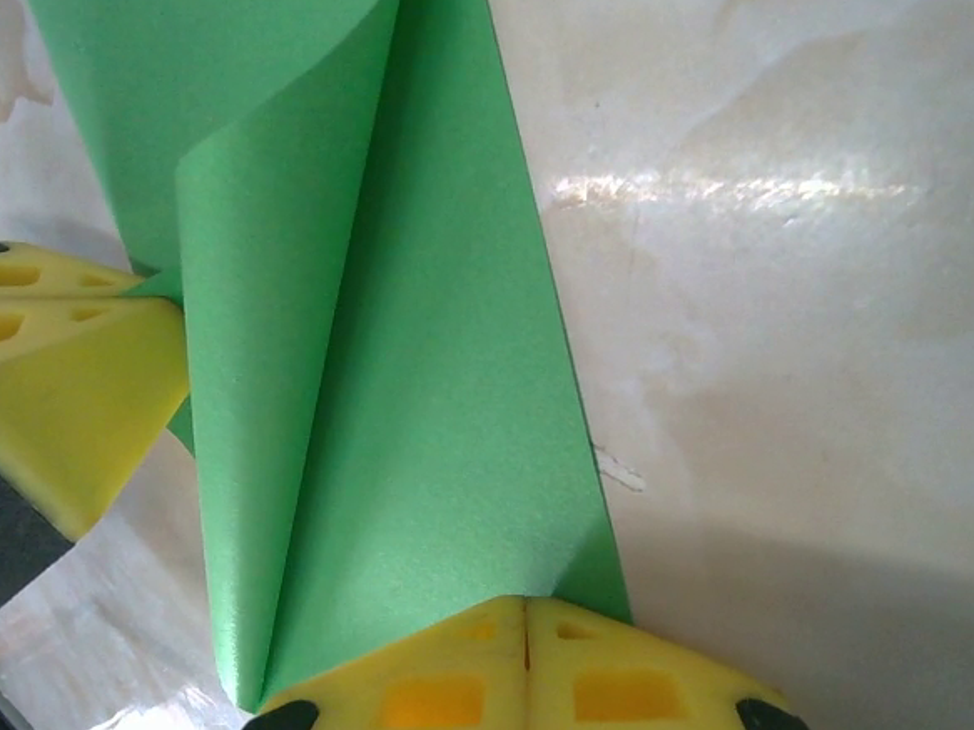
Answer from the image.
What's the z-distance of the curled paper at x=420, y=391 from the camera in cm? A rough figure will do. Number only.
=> 9
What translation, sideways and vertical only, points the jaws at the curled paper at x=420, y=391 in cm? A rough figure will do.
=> 1 left; 3 up
